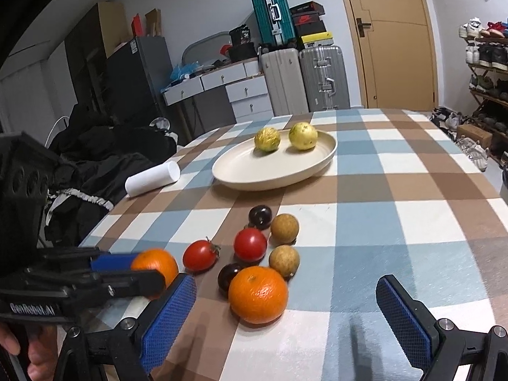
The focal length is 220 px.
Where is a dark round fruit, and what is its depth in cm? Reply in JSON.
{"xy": [230, 270], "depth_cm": 16.8}
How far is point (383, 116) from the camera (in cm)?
48.1
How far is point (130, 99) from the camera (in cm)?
162.4
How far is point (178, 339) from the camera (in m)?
0.143
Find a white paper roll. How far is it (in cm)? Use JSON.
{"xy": [166, 174], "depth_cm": 37.4}
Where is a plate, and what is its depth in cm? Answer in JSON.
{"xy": [244, 168], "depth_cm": 35.8}
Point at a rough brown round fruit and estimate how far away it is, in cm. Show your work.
Pixel: (284, 259)
Endpoints: (273, 250), (297, 269)
Size in pixels = √((297 − 273)² + (269 − 250)²) = 31 px
Physical size ≈ 2.3 cm
Distance from the camera = focal length × physical size ÷ size in pixels = 220 × 2.3 ÷ 31 = 16.3 cm
